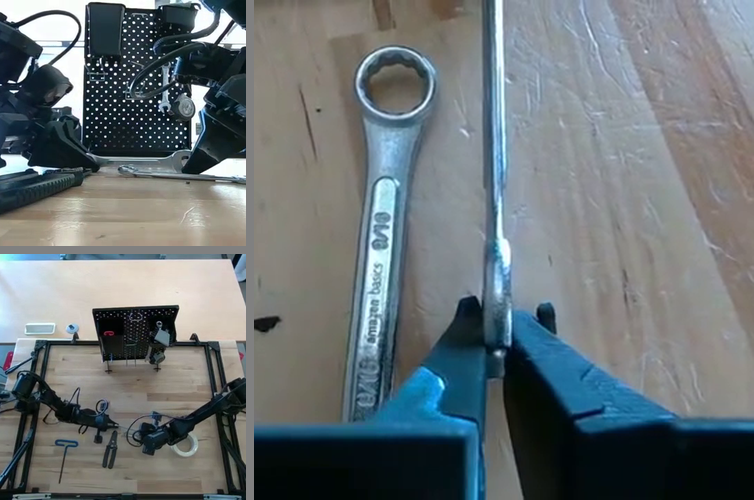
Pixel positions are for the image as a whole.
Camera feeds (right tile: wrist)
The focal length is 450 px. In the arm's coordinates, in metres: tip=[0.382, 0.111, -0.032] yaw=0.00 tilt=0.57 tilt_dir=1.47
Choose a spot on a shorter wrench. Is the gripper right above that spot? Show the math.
Shorter wrench: pixel (381, 238)
Going straight down, the gripper lands at: (496, 327)
Offset right in the picture ≈ -0.028 m
Offset up in the picture ≈ 0.022 m
Picture right, in the arm's axes = (cos(yaw), sin(yaw)) = (cos(0.00), sin(0.00)) = (1.000, 0.000)
Picture up, in the arm's axes = (-sin(yaw), cos(yaw)) = (0.000, 1.000)
Move = offset right × picture right + offset up × picture up = -0.028 × (1.000, 0.000) + 0.022 × (0.000, 1.000) = (-0.028, 0.022) m
Target = tip + move = (0.382, 0.111) + (-0.028, 0.022) = (0.354, 0.133) m
Distance to move = √((-0.028)² + 0.022²) = 0.036 m
Lined up (within 0.02 m)? 0.036 ≥ 0.02, so no
